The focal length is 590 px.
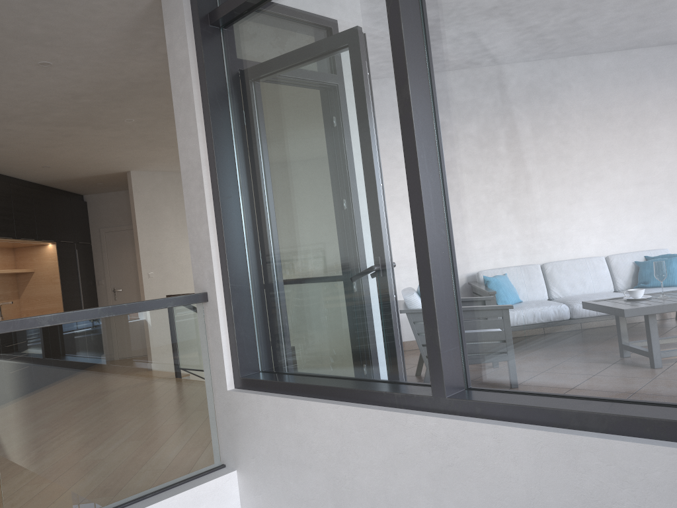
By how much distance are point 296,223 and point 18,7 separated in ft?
6.29

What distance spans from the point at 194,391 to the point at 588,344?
6.22ft

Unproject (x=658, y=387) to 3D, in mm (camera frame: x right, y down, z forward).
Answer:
(923, 385, 1694)

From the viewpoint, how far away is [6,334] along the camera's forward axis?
2349 mm

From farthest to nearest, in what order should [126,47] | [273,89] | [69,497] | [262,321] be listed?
[126,47], [262,321], [273,89], [69,497]

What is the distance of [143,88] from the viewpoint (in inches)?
181

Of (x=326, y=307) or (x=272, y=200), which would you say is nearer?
(x=326, y=307)

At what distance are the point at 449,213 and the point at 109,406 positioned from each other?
172cm

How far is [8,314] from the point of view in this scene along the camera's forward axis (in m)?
7.91

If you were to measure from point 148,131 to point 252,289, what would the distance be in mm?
3599

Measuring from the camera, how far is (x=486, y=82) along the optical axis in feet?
6.57

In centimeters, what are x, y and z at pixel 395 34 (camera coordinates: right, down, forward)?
(20, -79, 210)

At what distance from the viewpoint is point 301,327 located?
2768mm

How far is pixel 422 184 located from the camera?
6.82 feet

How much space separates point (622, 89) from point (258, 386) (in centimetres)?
200

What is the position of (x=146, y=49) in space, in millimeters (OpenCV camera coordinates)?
(-1257, -1339, 3837)

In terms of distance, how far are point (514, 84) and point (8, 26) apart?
2.88 meters

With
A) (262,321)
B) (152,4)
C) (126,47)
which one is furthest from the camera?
(126,47)

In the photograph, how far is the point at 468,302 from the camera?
2.12 meters

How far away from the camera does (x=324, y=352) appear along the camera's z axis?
267 centimetres

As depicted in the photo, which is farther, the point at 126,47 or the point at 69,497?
the point at 126,47

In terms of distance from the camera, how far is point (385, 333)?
2.40 metres

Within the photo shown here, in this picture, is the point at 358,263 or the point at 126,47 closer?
the point at 358,263
